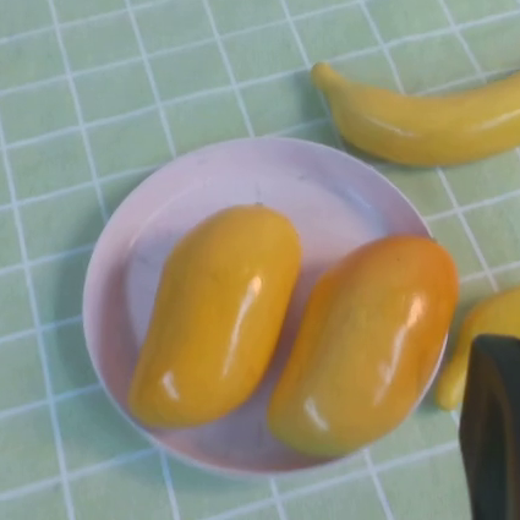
> Does a rightward nudge carry the banana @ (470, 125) toward the centre or away from the centre of the image?
away from the centre
> Measuring horizontal pixel position from the image's left edge, is the plump orange mango-like fruit @ (381, 308) nearer to that edge than the banana?
yes
> In a NumPy image array indexed as img[row, col] with row 0 at the top, is the row index of the banana larger than that of the plump orange mango-like fruit @ (381, 308)?
no
